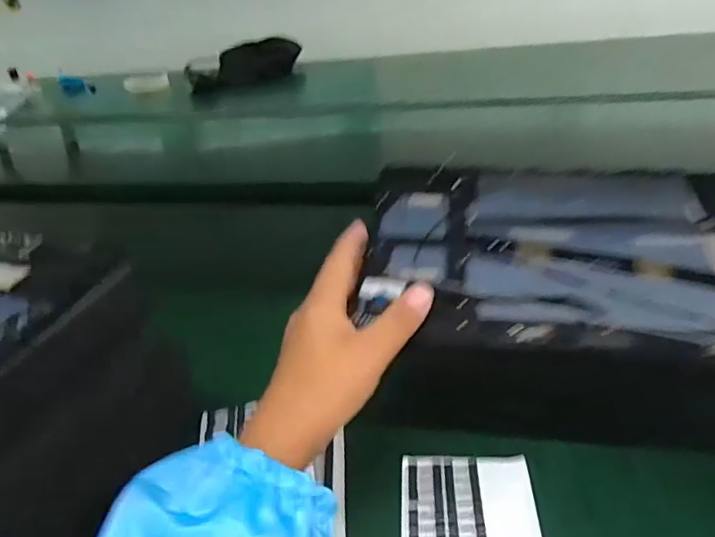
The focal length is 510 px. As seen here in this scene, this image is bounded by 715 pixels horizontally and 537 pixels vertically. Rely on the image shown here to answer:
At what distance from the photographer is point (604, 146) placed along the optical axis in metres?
0.87

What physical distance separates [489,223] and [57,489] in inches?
10.47

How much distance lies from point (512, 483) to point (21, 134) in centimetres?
168.1

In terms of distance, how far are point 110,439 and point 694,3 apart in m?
1.60

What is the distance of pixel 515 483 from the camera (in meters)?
0.29

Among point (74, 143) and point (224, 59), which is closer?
point (224, 59)

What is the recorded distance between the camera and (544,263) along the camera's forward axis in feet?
0.93

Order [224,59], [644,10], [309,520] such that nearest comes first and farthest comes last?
[309,520], [224,59], [644,10]

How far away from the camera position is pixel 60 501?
0.23m

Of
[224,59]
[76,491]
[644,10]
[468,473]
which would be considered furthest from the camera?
[644,10]

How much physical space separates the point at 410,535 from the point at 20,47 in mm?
1582

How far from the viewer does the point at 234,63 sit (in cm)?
112.6

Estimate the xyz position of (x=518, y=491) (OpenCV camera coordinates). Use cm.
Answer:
(9.0, 12.5, 28.4)

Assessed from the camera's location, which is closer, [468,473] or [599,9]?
[468,473]

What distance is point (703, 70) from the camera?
3.741 feet

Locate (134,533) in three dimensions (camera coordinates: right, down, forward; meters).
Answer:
(-0.084, 0.100, 0.191)

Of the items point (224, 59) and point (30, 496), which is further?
point (224, 59)

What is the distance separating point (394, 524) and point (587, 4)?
5.308ft

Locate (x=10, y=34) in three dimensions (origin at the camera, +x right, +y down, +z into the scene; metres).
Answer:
(-0.913, -0.615, 1.333)

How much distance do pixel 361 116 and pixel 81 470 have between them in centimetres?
132.9

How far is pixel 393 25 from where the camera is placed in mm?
1662

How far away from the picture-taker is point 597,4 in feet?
4.73

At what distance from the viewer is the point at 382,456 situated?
31.2cm
